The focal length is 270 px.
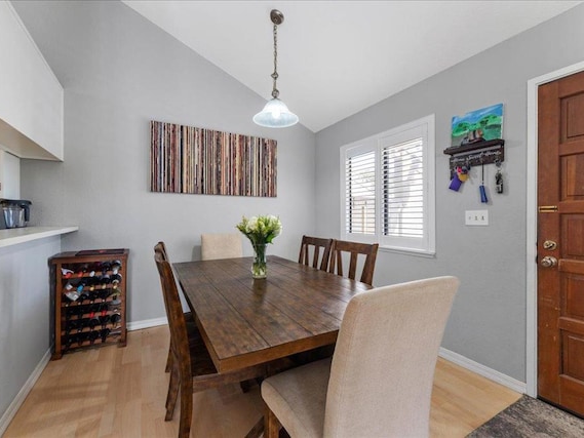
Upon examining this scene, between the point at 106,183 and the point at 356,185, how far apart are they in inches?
106

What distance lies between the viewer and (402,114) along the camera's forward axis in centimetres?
258

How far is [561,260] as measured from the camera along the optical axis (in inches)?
65.5

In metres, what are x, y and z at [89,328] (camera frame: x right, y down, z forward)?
(-1.77, 0.96, 2.31)

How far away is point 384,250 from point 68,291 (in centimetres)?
291

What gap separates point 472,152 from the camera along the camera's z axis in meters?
2.02

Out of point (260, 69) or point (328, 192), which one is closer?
point (260, 69)

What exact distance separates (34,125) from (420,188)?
3.04 meters

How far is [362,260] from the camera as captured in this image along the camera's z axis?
3.05 metres

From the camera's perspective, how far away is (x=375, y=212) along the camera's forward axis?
294 centimetres

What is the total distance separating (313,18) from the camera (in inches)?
88.2

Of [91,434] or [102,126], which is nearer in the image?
[91,434]

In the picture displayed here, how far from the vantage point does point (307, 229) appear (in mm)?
3796

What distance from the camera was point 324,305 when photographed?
128 cm

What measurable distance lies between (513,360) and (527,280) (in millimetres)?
560

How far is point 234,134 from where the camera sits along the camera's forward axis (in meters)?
3.20

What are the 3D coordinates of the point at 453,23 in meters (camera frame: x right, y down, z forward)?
(1.14, -1.38, 1.90)

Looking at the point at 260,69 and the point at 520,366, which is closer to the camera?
the point at 520,366

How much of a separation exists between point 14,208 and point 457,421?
135 inches

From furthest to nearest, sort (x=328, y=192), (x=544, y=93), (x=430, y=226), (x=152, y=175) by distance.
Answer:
(x=328, y=192) > (x=152, y=175) > (x=430, y=226) > (x=544, y=93)

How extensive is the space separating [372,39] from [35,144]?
2711 millimetres

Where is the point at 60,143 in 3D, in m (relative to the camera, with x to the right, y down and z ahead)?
(-2.10, -0.69, 2.38)

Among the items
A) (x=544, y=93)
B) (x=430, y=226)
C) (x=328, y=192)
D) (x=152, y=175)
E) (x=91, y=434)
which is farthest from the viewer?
(x=328, y=192)
